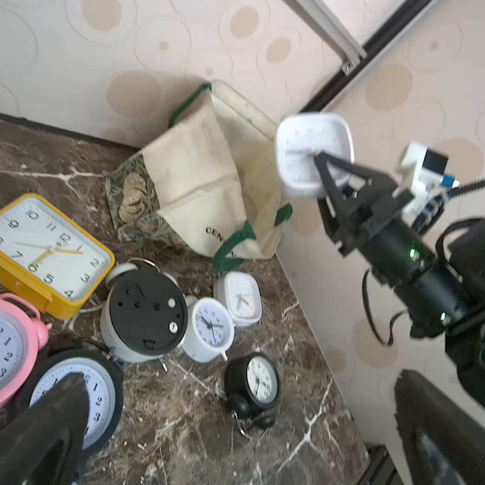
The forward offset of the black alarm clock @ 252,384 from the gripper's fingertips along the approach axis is 26.1cm.
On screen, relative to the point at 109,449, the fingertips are higher.
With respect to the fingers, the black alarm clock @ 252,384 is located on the right.
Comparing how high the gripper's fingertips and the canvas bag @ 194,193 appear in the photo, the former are lower.
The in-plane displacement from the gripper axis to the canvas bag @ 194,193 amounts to 7.3cm to the left and 10.7cm down.
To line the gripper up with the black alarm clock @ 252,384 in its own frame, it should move 1.8cm to the right and 35.8cm down.
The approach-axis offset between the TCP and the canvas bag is 38.8cm.
